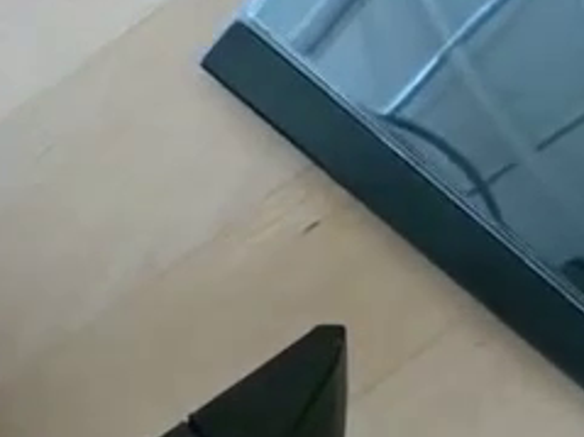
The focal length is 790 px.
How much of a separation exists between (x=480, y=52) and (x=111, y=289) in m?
0.10

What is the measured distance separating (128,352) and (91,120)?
5.3cm

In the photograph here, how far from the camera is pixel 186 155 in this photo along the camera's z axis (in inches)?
7.25

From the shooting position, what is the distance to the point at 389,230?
18.2cm

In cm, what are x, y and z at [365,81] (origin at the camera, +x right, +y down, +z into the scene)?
(1.7, -3.1, 18.1)

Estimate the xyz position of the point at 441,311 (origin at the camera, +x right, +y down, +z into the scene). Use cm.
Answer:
(3.5, 2.2, 18.1)

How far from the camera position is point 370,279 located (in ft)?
0.60

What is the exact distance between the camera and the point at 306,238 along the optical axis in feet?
0.60

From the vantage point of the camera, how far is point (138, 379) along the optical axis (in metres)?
0.18

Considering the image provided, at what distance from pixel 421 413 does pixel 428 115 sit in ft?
0.23

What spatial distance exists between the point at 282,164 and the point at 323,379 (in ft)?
0.33

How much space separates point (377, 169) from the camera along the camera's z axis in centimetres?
18.1

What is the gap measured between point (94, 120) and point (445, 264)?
0.09 meters

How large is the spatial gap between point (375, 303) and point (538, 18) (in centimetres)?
7.7

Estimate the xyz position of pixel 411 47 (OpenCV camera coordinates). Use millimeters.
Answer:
(28, -39, 181)

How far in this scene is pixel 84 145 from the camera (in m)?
0.18

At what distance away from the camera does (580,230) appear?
0.587ft

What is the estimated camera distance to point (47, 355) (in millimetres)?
186
